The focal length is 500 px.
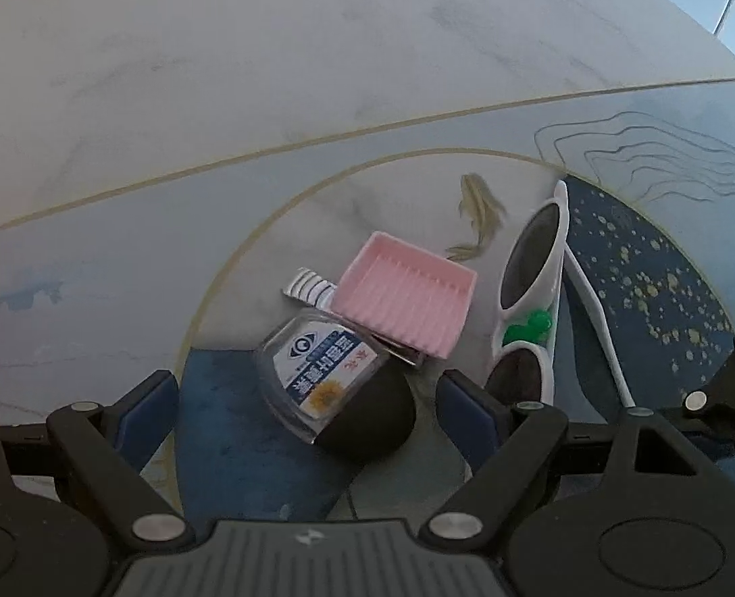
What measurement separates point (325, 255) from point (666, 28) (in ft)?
1.356

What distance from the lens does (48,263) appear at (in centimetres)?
17.4

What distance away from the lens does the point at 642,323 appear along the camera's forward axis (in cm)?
19.3

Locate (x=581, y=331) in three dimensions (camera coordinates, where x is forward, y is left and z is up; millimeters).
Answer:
(187, -85, -14)

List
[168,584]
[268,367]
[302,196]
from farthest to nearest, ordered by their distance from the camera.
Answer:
[302,196] → [268,367] → [168,584]

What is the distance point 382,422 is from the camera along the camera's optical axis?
0.148 meters

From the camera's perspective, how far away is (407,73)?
0.259 m

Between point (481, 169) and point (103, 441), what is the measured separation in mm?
196

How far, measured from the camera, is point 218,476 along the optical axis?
14.6cm

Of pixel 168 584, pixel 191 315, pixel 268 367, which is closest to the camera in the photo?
pixel 168 584

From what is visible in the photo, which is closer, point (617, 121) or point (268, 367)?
point (268, 367)

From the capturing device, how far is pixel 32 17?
0.873 feet

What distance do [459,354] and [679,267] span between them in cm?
12.9

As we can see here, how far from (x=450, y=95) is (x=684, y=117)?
0.179 meters

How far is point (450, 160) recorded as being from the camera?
0.744 feet

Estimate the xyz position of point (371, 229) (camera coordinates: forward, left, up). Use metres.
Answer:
(0.201, -0.002, 0.027)

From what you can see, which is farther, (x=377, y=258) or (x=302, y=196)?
(x=302, y=196)

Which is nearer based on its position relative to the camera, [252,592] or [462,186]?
[252,592]

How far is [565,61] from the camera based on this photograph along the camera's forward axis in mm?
291

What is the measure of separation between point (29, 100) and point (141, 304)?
16.1 centimetres

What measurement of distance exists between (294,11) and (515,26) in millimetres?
154

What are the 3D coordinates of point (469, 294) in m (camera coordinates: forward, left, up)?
(0.174, -0.036, 0.001)

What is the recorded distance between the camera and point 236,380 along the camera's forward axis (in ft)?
0.534
